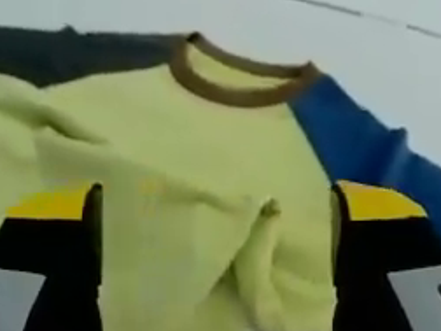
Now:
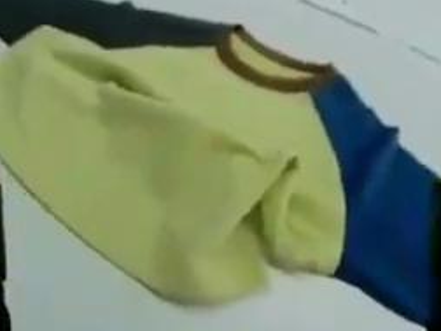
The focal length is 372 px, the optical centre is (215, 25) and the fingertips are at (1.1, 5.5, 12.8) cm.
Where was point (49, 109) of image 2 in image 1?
out of view
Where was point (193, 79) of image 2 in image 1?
[141, 110]
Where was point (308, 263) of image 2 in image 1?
out of view
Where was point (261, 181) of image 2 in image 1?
[232, 236]
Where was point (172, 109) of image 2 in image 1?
[113, 154]
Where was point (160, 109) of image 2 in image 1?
[99, 155]
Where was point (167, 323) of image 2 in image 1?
out of view
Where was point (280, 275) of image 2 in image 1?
out of view
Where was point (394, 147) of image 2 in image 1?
[404, 156]
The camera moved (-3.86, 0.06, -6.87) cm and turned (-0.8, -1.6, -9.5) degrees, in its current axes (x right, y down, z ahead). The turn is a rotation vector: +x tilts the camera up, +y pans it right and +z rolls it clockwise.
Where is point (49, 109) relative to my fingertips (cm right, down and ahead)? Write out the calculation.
In image 1: out of view, so can't triangulate
Estimated depth: about 31.0 cm
Right of the camera: about -15.2 cm
Down from the camera: about 7.7 cm
Offset = (right, down, depth) - fingertips = (-15.2, 7.7, 31.0) - (1.1, 5.5, 12.8) = (-16.3, 2.2, 18.2) cm
Between the fingers? no
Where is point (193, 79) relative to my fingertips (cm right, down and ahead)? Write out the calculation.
In image 1: (141, 110)
Lens distortion: small
With the camera's turn undone = (141, 110) rotated by (0.8, 1.6, 9.5) degrees = (139, 92)
Shift in x = 139 - 193 = -54 px
Pixels from centre = 139 - 215 = -76 px
Depth = (focal length * move right - pixels from centre * move ahead) / shift = (372 * (-3.86) - (-76) * (-6.87)) / (-54) = (-1435.92 - 522.12) / (-54) = -1958.04 / (-54) = 36.3 cm
Right of the camera = (x - centre x) * depth / focal length = (193 - 215) * 36.3 / 372 = -2.1 cm
Down from the camera = (y - centre y) * depth / focal length = (79 - 25) * 36.3 / 372 = 5.3 cm
Offset = (right, down, depth) - fingertips = (-2.1, 5.3, 36.3) - (1.1, 5.5, 12.8) = (-3.2, -0.2, 23.5) cm
Between the fingers? no
